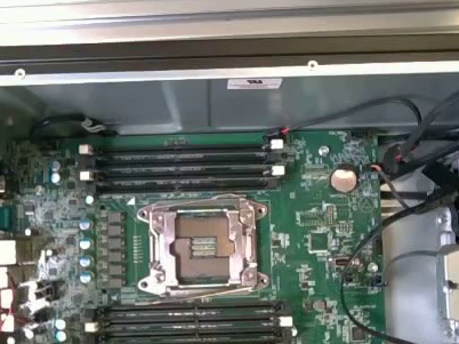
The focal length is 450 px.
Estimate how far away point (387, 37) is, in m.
0.212
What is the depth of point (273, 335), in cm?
34.5
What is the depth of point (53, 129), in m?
0.334
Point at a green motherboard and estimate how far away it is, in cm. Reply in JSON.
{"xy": [91, 229], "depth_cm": 35.6}
